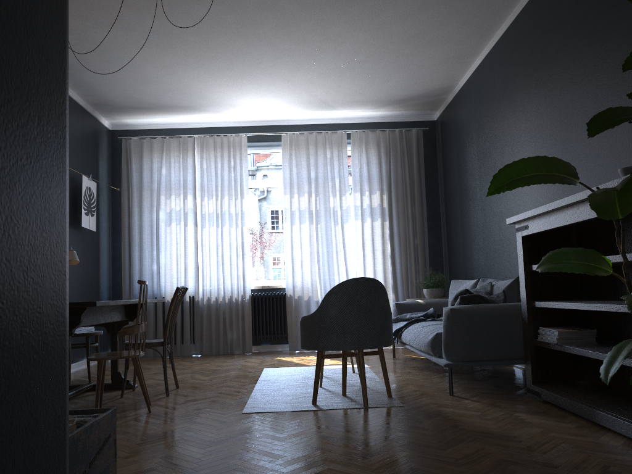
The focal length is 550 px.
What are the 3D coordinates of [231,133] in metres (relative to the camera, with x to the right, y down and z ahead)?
(-1.12, -1.48, 7.21)

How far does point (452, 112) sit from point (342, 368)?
3935 mm

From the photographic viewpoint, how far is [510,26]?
4.69 m

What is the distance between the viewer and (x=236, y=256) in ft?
22.5

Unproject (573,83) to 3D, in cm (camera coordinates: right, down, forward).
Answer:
(172, -109, 366)

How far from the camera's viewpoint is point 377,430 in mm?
2840

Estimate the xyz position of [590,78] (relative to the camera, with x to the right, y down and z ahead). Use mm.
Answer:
(1729, -1057, 3449)

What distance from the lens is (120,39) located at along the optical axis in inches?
189

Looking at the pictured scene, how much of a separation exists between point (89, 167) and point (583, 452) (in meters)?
5.86

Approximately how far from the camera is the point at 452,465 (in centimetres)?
224

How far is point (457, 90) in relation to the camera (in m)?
6.27

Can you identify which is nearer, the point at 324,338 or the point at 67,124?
the point at 67,124

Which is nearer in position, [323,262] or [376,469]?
[376,469]

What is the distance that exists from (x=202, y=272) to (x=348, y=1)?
3769 mm

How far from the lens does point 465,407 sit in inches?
130

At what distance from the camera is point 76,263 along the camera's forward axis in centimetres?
460

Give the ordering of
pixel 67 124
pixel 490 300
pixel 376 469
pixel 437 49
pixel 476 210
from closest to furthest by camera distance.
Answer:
1. pixel 67 124
2. pixel 376 469
3. pixel 490 300
4. pixel 437 49
5. pixel 476 210

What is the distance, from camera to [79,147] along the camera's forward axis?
6.14 metres

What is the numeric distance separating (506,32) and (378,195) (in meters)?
2.69

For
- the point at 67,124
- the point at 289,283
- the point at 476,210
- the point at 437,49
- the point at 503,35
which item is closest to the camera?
the point at 67,124

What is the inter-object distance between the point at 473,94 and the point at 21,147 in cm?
519

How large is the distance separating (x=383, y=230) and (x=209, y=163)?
2370 millimetres

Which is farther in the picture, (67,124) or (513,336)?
(513,336)
